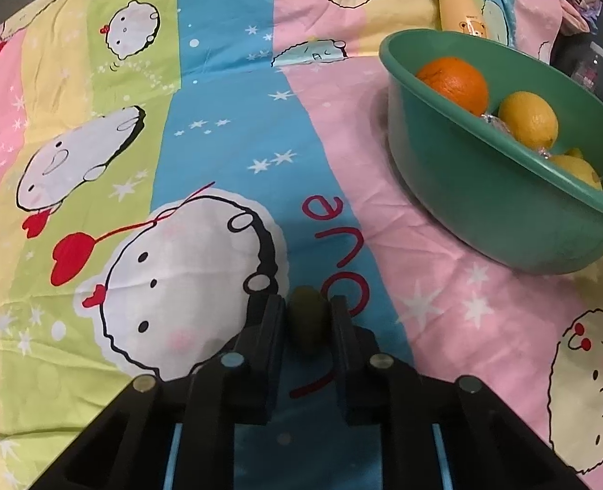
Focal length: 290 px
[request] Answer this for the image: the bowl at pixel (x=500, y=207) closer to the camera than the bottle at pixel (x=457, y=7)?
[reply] Yep
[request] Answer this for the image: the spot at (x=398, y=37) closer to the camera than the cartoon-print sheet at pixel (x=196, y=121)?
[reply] Yep
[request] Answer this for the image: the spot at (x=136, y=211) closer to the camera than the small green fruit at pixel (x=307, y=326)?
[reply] Nope
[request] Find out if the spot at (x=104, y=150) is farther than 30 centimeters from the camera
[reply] Nope
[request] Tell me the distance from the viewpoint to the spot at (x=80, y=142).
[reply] 22.4 centimeters
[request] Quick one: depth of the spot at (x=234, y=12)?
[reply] 26.1 centimeters
